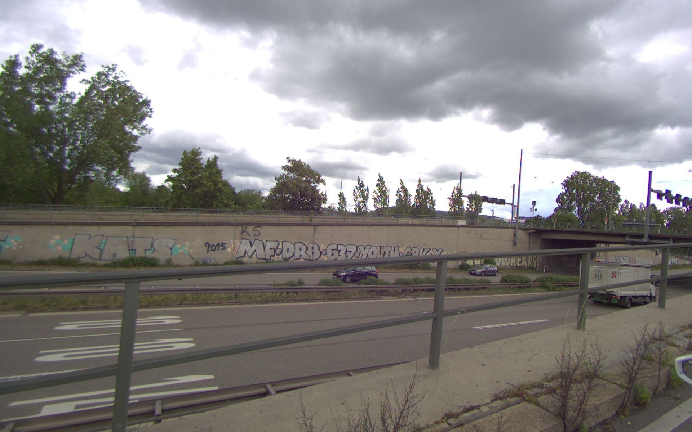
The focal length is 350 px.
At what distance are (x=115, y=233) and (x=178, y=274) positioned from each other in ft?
24.1

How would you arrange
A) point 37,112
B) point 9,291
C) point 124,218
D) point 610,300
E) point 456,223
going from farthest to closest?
point 456,223 → point 37,112 → point 124,218 → point 610,300 → point 9,291

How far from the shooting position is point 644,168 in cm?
4607

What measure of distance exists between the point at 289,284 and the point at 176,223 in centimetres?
1550

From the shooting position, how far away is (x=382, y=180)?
5582 centimetres

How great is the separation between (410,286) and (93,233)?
24.5 meters

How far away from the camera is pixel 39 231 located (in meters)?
25.8

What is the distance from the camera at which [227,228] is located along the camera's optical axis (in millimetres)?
32516

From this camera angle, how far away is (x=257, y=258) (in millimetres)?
33958

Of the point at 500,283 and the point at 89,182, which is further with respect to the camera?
the point at 89,182

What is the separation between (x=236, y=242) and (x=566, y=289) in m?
30.2

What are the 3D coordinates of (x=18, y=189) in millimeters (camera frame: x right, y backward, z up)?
(-35598, -38320, 2980)

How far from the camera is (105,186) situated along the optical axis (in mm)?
41482

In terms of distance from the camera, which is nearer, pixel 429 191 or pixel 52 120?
pixel 52 120

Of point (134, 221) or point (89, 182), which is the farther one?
point (89, 182)

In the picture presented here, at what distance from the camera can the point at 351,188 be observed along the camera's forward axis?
62.0 meters

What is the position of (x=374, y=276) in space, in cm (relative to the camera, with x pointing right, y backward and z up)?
(169, -2348, -369)

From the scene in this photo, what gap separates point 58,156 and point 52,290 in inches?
1054

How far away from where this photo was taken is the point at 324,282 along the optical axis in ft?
70.4

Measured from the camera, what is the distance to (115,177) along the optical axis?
42.3 m

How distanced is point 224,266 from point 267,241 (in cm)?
518

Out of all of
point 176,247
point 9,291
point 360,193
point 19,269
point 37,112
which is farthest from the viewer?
point 360,193

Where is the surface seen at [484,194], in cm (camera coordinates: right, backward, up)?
(3012, -7833, 502)
